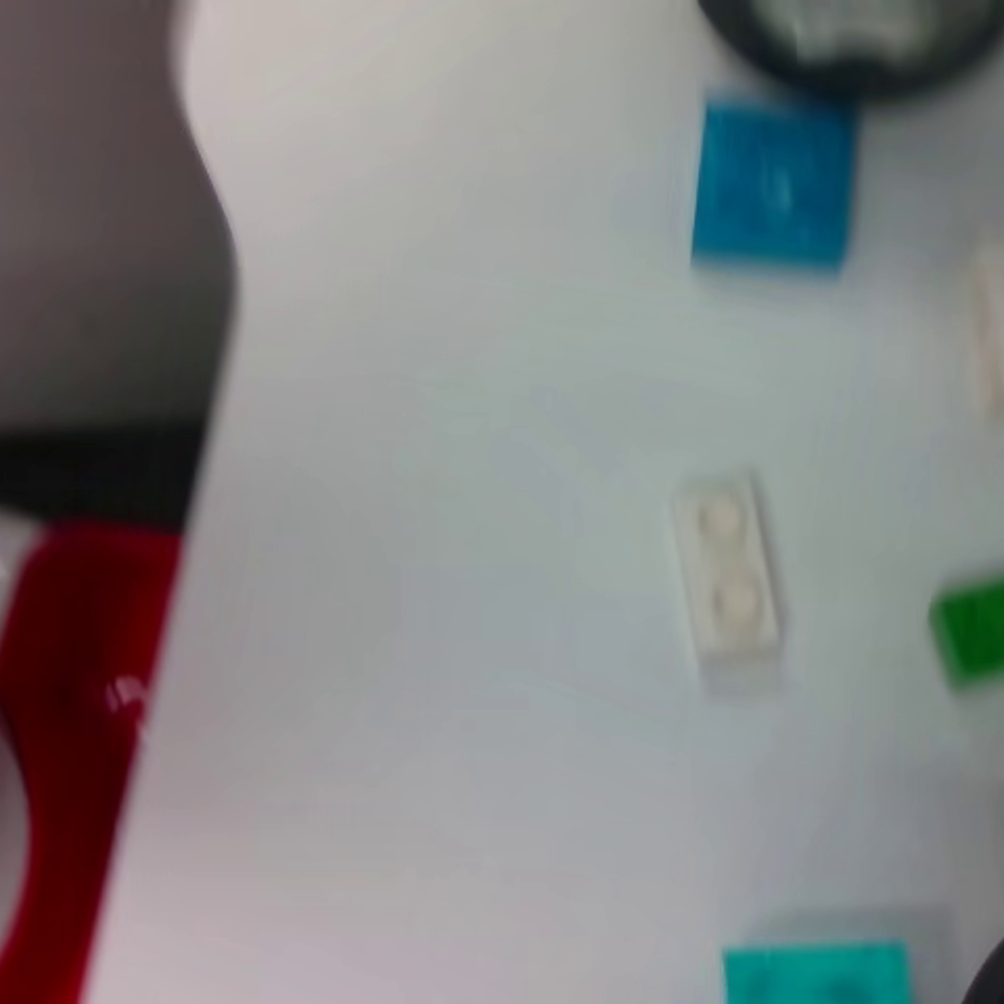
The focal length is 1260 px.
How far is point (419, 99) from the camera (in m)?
0.272
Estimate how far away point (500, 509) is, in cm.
25.0
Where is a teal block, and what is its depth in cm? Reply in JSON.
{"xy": [800, 973], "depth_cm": 22.2}
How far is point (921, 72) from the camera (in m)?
0.273
